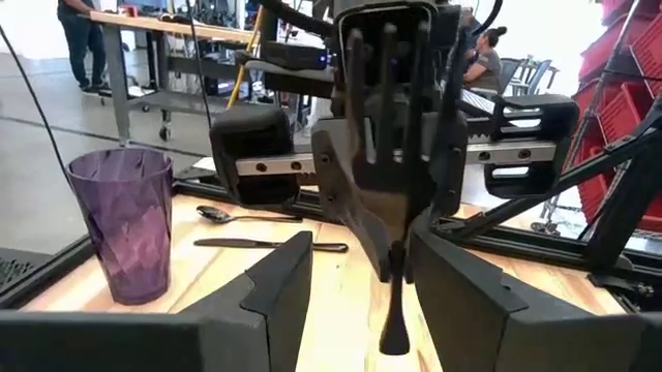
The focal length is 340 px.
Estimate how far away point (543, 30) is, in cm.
313.8
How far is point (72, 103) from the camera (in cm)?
359.5
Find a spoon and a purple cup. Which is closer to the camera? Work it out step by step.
Spoon: pixel (212, 214), depth ≈ 53.7 cm
Purple cup: pixel (122, 223), depth ≈ 32.2 cm
Compare the depths: 32.2 < 53.7
Closer: purple cup
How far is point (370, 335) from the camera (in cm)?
37.8
